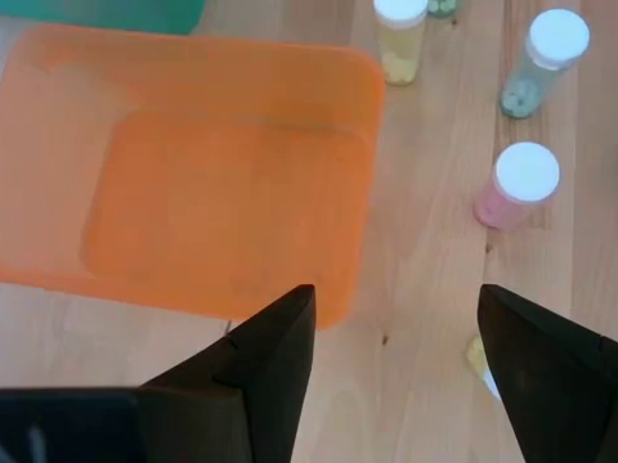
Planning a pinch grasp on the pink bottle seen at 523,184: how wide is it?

24 mm

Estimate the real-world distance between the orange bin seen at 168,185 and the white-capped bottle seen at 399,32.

162 mm

